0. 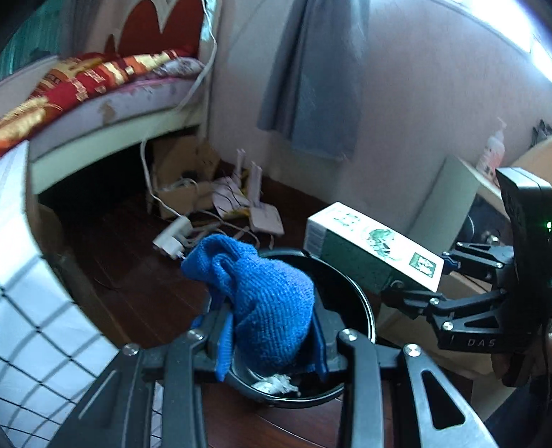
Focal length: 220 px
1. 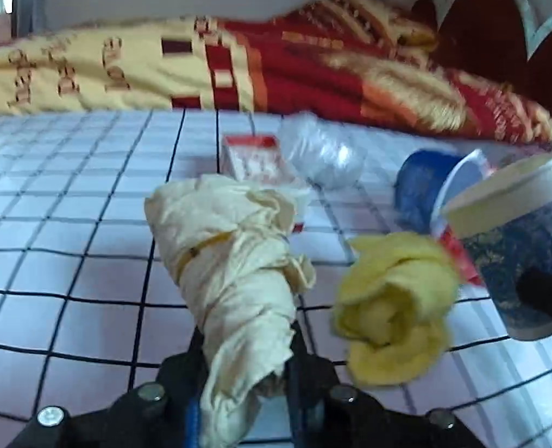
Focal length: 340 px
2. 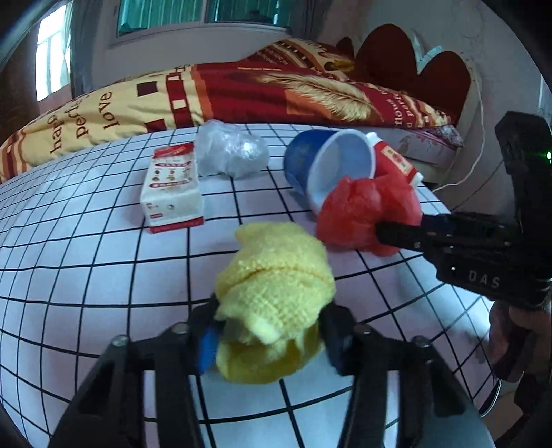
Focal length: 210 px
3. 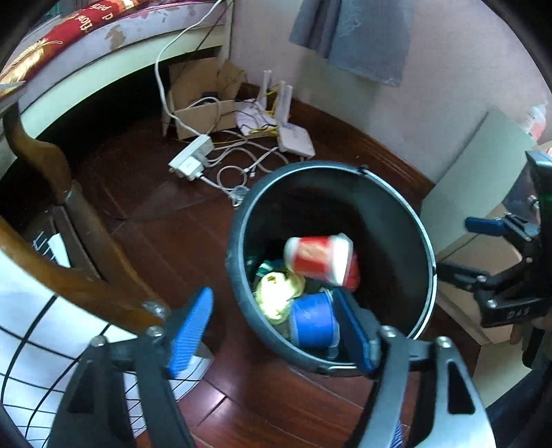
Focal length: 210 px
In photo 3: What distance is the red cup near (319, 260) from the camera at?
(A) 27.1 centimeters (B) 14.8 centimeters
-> A
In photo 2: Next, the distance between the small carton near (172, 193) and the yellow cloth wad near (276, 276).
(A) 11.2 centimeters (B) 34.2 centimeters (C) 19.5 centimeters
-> A
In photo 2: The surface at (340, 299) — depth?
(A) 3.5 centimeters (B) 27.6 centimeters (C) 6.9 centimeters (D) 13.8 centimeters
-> D
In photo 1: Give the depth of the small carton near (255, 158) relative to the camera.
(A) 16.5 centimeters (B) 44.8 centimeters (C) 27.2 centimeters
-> C
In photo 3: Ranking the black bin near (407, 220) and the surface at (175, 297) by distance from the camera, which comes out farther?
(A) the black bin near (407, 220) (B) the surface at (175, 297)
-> B
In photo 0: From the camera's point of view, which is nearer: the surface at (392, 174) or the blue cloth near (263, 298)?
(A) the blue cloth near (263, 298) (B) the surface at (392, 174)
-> A
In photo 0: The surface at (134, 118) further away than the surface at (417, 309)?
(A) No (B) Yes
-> B
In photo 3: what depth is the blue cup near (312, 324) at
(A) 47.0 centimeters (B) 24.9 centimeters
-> B
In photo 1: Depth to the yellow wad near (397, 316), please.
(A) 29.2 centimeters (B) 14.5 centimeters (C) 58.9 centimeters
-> B
